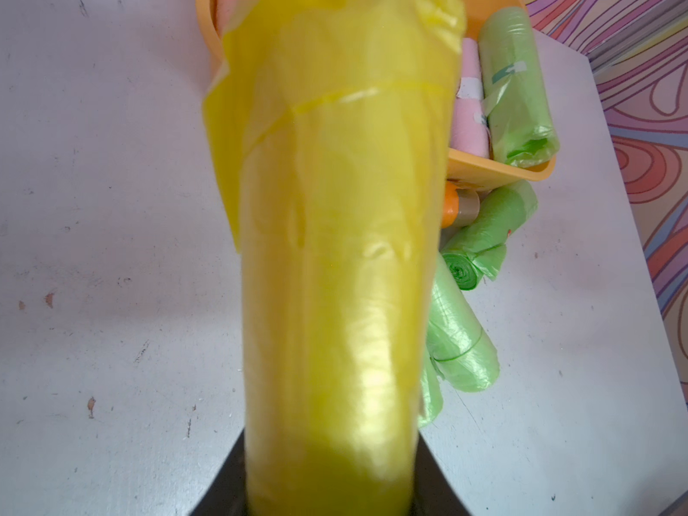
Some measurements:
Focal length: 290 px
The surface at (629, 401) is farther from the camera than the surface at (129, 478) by 27.3 centimeters.
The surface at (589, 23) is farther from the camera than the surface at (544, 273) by 17.9 centimeters.
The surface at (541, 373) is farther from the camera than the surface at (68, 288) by 19.5 centimeters.
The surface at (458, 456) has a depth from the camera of 27.6 centimeters.
